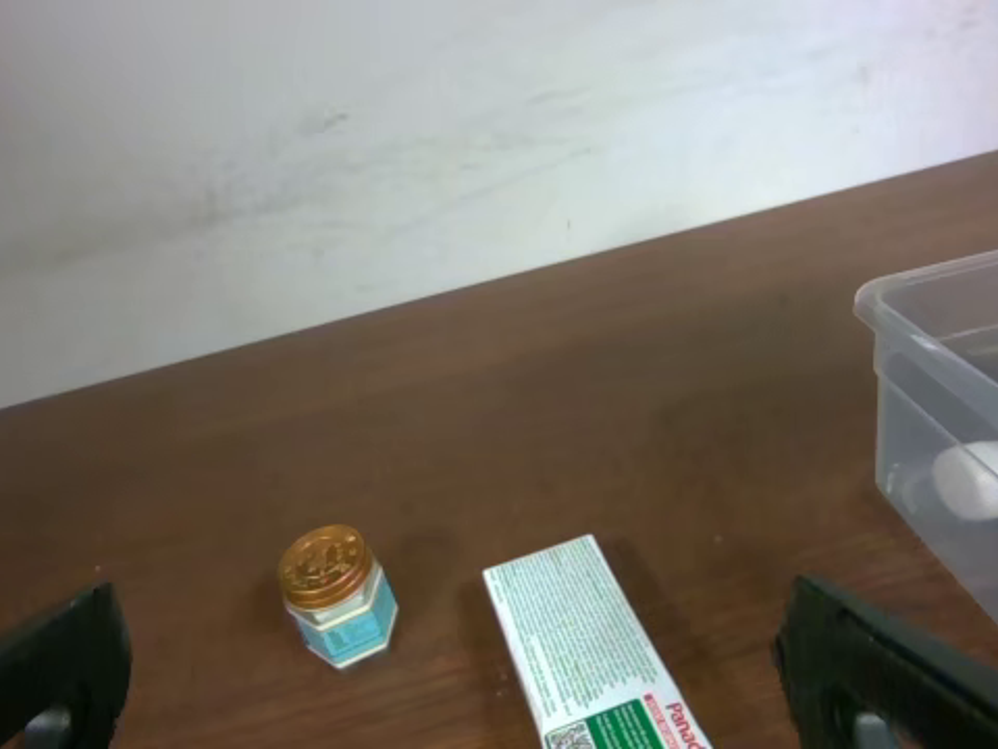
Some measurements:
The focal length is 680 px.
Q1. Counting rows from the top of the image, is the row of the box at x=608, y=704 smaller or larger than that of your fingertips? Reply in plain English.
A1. The row number is larger for the box at x=608, y=704.

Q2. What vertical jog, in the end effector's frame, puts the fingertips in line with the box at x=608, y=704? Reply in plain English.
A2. Relative to where the jaws point in the wrist view, the box at x=608, y=704 is 122 mm down.

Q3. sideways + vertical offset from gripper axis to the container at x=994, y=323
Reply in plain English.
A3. To line the gripper up with the container at x=994, y=323 in its own frame, it should move 224 mm to the right and 31 mm down.

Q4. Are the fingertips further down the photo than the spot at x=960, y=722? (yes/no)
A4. No.

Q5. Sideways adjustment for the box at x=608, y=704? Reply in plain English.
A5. Measured sideways from the fingers, the position of the box at x=608, y=704 is 50 mm to the right.

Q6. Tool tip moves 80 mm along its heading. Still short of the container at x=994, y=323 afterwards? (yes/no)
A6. yes

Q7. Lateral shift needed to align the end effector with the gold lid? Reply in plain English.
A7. Lining my fingers up with the gold lid takes a sideways move of 55 mm to the left.

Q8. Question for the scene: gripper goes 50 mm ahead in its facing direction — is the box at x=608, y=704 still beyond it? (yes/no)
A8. yes

